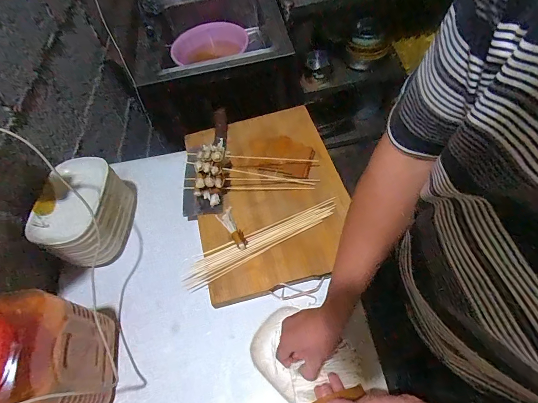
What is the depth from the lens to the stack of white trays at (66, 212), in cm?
66.6
